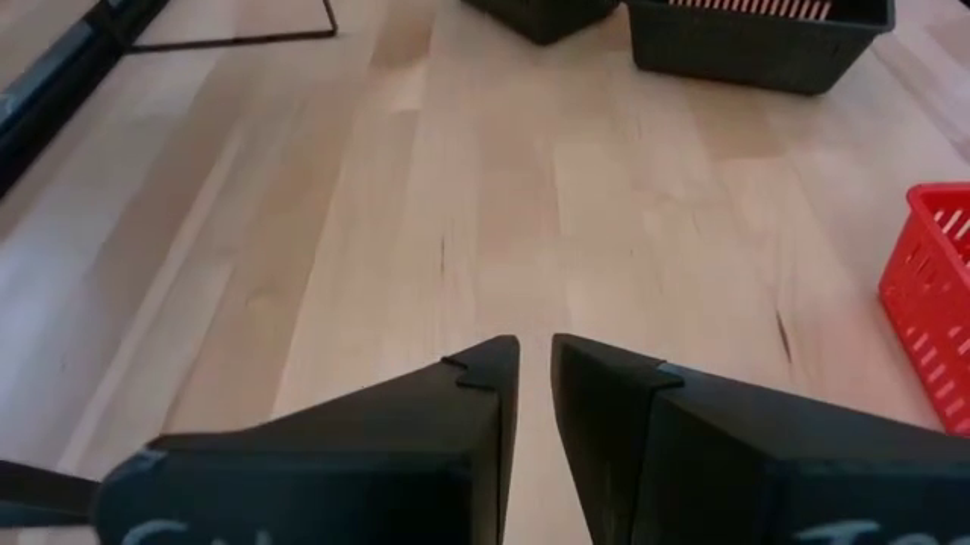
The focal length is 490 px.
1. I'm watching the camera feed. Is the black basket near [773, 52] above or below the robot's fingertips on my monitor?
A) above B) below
A)
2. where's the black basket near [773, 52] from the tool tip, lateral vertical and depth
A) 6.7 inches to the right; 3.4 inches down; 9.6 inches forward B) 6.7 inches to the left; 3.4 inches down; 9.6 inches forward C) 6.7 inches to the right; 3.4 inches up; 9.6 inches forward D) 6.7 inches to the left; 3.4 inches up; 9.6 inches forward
C)
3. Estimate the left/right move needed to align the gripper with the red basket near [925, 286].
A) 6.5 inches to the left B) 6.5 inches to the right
B)
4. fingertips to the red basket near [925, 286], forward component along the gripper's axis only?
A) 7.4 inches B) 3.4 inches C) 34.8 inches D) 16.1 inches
B)
